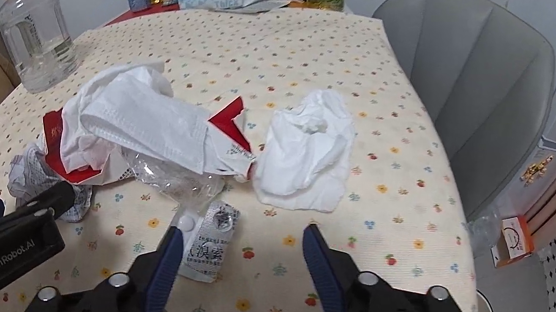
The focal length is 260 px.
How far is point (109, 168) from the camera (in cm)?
17.2
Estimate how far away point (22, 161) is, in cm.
15.2
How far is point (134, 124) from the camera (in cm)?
13.3
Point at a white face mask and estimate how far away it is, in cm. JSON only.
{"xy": [143, 125], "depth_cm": 13.6}
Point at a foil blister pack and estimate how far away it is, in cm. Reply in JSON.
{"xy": [211, 244], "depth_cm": 12.7}
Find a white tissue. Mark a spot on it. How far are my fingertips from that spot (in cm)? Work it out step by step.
Where the fingertips would meet: at (243, 233), depth ≈ 12.9 cm
White tissue: at (304, 151), depth ≈ 17.4 cm
Forward = object depth − fingertip depth = 17.4 − 12.9 = 4.5 cm
Right of the fingertips ≈ 4.2 cm
Down from the fingertips ≈ -4.4 cm
Distance = √(forward² + right² + down²) = √(4.5² + 4.2² + (-4.4)²) = 7.6 cm
